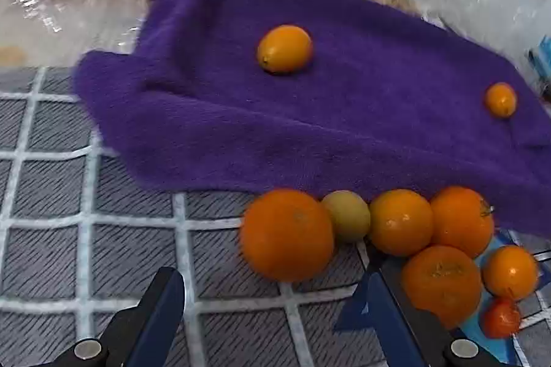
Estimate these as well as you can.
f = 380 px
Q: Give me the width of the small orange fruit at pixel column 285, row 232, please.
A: 3.8 cm
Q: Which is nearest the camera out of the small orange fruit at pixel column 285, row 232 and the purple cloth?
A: The small orange fruit
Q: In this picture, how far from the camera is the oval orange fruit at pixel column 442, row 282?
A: 14.9 cm
